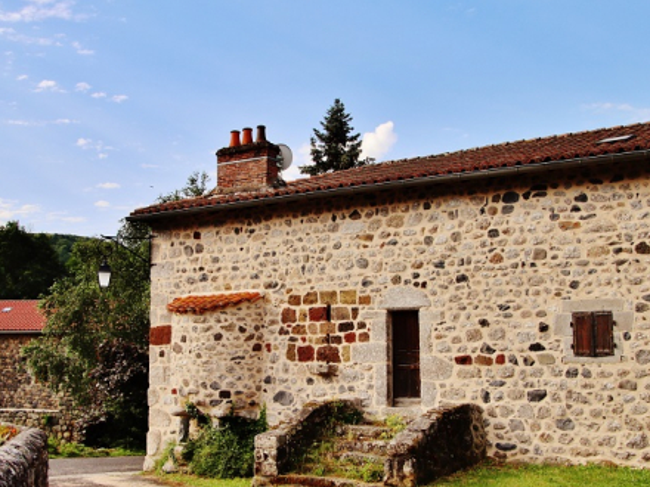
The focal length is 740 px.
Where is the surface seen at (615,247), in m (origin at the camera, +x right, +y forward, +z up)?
(3.82, 9.99, -0.06)

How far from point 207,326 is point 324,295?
1922 mm

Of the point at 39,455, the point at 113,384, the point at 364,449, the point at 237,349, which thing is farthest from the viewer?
the point at 113,384

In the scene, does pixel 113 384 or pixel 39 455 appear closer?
pixel 39 455

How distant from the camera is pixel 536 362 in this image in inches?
402

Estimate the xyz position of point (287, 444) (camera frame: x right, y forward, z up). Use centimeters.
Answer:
(-51, 984, -271)

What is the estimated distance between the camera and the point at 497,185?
35.4 ft

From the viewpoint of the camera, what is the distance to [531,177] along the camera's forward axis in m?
10.6

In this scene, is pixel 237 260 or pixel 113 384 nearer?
pixel 237 260

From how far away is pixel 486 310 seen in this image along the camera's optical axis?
34.8 ft

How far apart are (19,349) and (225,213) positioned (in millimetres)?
16834

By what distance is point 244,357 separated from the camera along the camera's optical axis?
11.8 metres

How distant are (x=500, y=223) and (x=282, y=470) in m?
4.59

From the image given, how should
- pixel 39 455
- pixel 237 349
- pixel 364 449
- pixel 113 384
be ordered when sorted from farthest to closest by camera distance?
pixel 113 384 > pixel 237 349 > pixel 364 449 > pixel 39 455

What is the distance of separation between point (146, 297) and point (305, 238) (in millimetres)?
11644

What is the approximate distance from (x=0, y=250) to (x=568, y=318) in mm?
46568

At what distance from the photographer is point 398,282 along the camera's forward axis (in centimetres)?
1125

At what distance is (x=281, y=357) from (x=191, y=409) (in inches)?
65.4

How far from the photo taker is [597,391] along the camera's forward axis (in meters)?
9.80

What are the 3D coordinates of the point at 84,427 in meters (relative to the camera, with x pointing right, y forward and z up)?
(-6.71, 20.20, -5.14)

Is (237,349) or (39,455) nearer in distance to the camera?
(39,455)

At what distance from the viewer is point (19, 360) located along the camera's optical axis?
2615 centimetres

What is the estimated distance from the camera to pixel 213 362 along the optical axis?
11.6 meters
